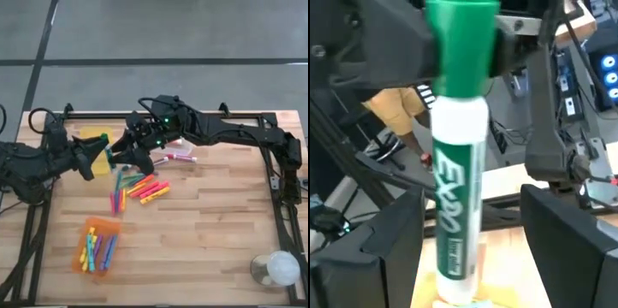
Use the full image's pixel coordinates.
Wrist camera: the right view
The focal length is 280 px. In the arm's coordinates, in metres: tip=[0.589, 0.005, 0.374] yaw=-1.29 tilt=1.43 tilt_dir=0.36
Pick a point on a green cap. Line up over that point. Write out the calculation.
Green cap: pixel (465, 51)
Going straight down, the gripper lands at: (477, 199)
Gap right in the image ≈ 0.022 m (as if seen from straight overhead; perspective puts the point's pixel left of the landing spot)
Gap up in the image ≈ -0.016 m (as if seen from straight overhead; perspective puts the point's pixel above the landing spot)
Image right, in the arm's axes = (cos(yaw), sin(yaw)) = (cos(-1.29), sin(-1.29)) = (0.277, -0.961)
Image up, in the arm's axes = (-sin(yaw), cos(yaw)) = (0.961, 0.277)
Move = gap right × image right + gap up × image up = 0.022 × (0.277, -0.961) + (-0.016) × (0.961, 0.277) = (-0.009, -0.026) m
Target = tip + move = (0.589, 0.005) + (-0.009, -0.026) = (0.580, -0.021) m
Distance to move = √((-0.009)² + (-0.026)²) = 0.028 m
Lined up to begin with (within 0.02 m)? 0.028 ≥ 0.02, so no
